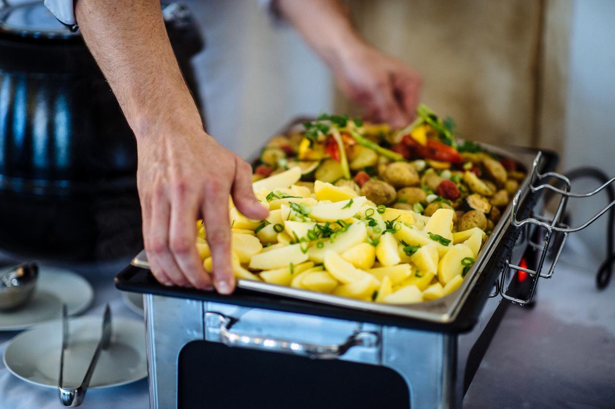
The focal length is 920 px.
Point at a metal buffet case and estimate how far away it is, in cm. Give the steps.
Pixel: (346, 330)
Edges: (149, 378), (552, 271)
Size in pixels = sqrt((552 - 149)**2 + (378 - 271)**2) = 417 px
Actual size ~ 43.8 cm
Depth = focal length * actual size / size in pixels = 920 * 43.8 / 417 = 96.6 cm
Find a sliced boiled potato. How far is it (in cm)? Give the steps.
Pixel: (339, 242)
Edges: (309, 258), (366, 229)
Size in pixels = sqrt((366 - 309)**2 + (258 - 229)**2) = 64 px
Actual size ~ 7.0 cm
Depth = focal length * actual size / size in pixels = 920 * 7.0 / 64 = 100.6 cm
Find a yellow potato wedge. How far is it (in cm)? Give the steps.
Pixel: (278, 258)
Edges: (249, 264), (307, 253)
Size in pixels = sqrt((307 - 249)**2 + (264 - 253)**2) = 59 px
Actual size ~ 6.4 cm
Depth = focal length * actual size / size in pixels = 920 * 6.4 / 59 = 99.8 cm
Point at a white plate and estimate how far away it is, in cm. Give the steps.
Pixel: (79, 354)
Edges: (2, 357), (144, 350)
Size in pixels = sqrt((144 - 2)**2 + (357 - 350)**2) = 142 px
Actual size ~ 18.8 cm
Depth = focal length * actual size / size in pixels = 920 * 18.8 / 142 = 121.8 cm
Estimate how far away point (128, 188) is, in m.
1.36
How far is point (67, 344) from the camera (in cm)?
123.3
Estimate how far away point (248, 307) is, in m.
0.95
